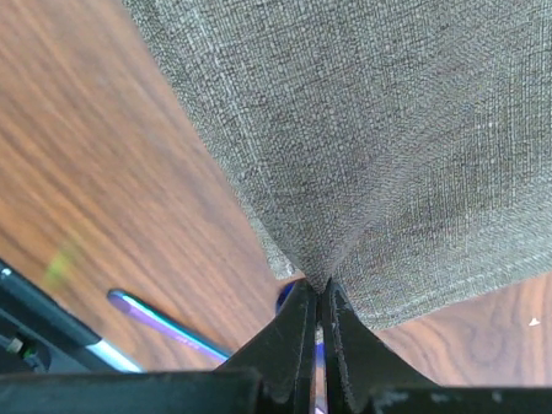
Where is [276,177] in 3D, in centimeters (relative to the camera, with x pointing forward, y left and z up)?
(15.6, 0.0, 0.9)

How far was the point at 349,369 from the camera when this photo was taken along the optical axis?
0.08 m

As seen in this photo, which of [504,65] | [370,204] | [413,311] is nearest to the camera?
[504,65]

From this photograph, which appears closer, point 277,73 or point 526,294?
point 277,73

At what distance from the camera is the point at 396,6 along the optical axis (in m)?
0.12

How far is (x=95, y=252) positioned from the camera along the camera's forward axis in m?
0.20

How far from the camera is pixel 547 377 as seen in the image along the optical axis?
25.9 cm

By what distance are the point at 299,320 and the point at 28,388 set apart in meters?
0.08

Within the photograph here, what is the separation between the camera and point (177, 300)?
0.23 metres

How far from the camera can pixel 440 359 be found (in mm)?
249

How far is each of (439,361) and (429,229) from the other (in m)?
0.12

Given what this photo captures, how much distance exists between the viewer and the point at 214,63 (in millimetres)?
136

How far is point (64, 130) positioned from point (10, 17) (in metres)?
0.04

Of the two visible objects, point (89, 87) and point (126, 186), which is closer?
point (89, 87)

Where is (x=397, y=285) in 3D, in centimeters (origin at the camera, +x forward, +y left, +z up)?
(18.6, -4.8, -3.1)

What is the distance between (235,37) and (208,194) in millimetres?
63

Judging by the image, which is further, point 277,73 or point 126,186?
point 126,186

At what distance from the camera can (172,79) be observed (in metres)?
0.14

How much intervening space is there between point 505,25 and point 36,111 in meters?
0.14

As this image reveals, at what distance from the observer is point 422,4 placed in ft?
0.40

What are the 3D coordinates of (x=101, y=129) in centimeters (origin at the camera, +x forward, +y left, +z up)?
(16.1, 5.5, 2.4)

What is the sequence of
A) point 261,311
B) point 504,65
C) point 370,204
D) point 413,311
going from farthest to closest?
point 261,311
point 413,311
point 370,204
point 504,65
